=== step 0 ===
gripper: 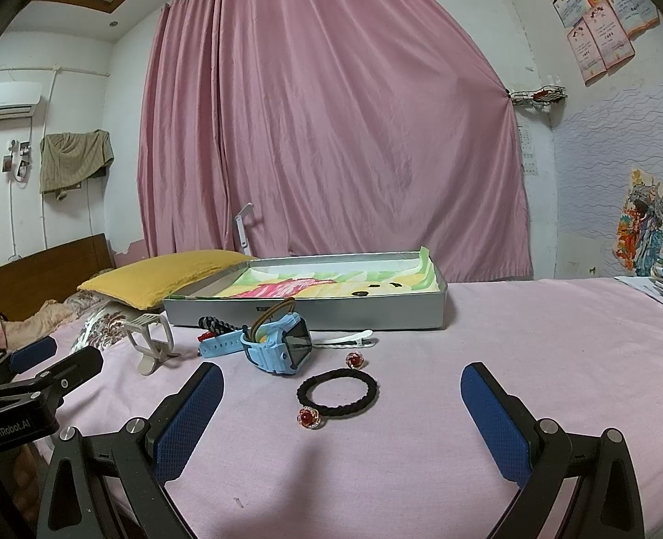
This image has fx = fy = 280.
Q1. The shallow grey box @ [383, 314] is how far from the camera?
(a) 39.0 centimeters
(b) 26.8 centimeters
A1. b

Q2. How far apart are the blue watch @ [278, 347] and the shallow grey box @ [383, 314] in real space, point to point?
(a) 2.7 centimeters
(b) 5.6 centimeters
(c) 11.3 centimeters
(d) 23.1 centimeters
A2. c

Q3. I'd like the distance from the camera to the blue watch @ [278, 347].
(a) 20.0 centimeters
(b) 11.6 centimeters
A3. a

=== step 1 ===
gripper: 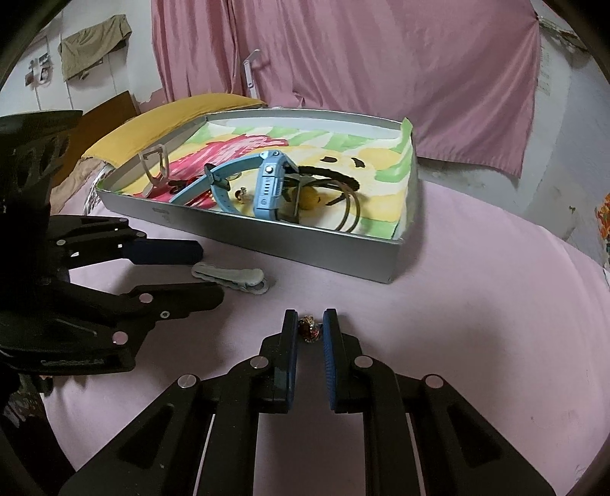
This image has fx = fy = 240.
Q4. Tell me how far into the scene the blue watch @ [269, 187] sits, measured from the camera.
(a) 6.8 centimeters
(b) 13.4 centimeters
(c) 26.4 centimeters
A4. b

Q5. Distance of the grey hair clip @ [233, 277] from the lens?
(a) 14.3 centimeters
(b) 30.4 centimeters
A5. a

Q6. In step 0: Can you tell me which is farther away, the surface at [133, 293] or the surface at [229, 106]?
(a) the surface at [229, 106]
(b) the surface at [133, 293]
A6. a

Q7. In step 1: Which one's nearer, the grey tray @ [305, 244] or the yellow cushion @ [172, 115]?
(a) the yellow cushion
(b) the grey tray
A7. b

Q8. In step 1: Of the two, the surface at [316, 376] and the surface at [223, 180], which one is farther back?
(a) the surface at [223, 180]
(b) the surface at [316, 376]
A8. a

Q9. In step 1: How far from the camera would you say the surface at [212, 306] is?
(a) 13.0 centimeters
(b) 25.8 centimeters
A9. a

